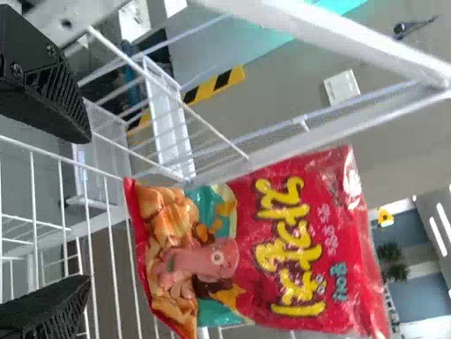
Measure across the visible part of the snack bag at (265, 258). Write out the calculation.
Physical size ≈ 20.6 cm
Opposite edges: (141, 277), (371, 242)
Apparent size = √((371 − 141)² + (277 − 242)²) = 233 px
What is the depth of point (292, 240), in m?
0.282
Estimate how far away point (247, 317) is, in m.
0.308
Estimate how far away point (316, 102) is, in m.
1.437
